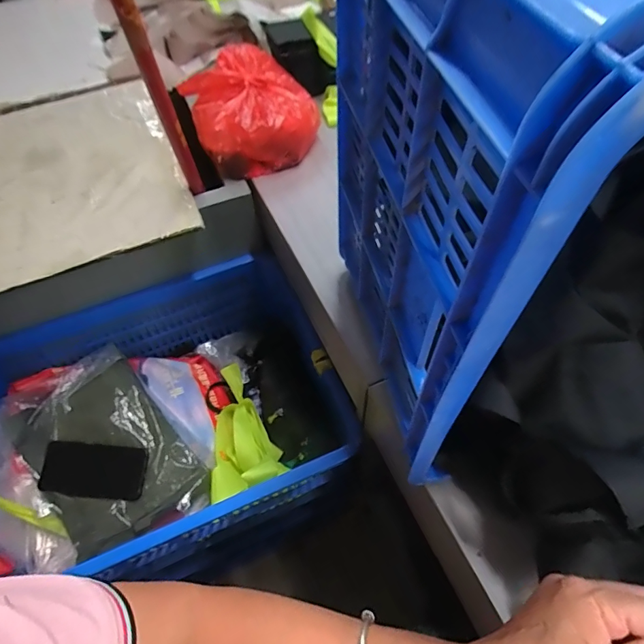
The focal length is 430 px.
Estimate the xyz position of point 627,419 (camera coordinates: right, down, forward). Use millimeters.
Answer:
(237, 75, 331)

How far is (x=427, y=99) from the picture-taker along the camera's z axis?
0.729ft

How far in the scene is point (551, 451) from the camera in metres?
0.310

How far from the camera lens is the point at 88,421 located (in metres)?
0.718

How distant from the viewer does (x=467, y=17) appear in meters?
0.185

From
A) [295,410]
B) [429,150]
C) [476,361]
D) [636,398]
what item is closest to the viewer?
[476,361]

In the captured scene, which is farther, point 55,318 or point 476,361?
point 55,318

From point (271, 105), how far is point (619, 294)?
557 mm

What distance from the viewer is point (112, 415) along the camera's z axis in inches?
28.00

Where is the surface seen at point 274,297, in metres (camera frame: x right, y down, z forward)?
(-0.102, -0.054, 0.918)

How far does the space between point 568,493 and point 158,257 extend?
2.025ft

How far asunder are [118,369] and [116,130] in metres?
0.423

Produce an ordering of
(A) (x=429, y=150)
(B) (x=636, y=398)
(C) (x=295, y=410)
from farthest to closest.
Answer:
(C) (x=295, y=410) → (B) (x=636, y=398) → (A) (x=429, y=150)

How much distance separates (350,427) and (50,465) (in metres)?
0.497

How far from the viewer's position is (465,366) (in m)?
0.221

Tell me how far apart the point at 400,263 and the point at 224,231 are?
1.723 ft

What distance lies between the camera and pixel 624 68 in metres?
0.114

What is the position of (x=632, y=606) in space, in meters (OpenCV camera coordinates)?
(0.177, 0.163, 0.243)

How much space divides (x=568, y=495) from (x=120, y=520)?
63.2cm

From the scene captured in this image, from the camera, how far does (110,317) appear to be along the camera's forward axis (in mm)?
742

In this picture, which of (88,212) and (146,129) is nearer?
(88,212)

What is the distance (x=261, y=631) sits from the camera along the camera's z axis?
11.69 inches

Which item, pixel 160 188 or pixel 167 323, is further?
pixel 167 323
